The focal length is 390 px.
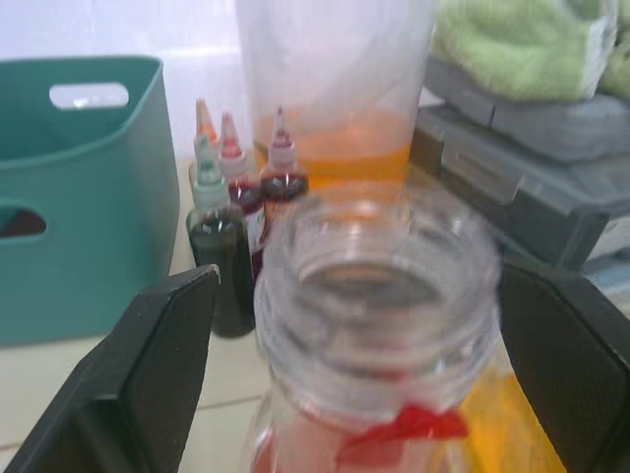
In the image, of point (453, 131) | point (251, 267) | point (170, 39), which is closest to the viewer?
point (251, 267)

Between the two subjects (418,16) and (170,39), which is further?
(170,39)

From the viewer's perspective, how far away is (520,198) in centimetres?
30.3

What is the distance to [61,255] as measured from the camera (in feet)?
0.748

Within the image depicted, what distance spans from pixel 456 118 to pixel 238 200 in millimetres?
228

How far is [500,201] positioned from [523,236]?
3.5 centimetres

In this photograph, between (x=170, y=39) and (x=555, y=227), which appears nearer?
(x=555, y=227)

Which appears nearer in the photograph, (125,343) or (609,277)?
(125,343)

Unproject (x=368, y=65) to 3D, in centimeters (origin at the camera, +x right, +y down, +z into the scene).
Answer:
(3.8, -12.9, 30.2)

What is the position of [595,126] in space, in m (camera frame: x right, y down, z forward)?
(0.204, -0.077, 0.285)

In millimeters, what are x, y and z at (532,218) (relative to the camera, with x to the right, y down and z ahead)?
(163, -9, 295)

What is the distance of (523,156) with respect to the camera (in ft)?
1.035

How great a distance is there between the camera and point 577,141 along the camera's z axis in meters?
0.289

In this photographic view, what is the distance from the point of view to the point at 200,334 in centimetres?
8.3

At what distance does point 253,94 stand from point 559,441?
12.92 inches

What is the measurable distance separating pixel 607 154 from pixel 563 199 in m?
0.076

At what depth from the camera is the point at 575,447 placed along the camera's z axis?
67 millimetres

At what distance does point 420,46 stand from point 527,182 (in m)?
0.145

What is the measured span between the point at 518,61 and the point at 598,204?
11.9cm

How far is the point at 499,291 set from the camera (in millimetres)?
90

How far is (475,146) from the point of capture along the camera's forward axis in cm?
34.7

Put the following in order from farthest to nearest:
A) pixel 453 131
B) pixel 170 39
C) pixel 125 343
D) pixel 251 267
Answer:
1. pixel 170 39
2. pixel 453 131
3. pixel 251 267
4. pixel 125 343

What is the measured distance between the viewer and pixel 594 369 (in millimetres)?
62
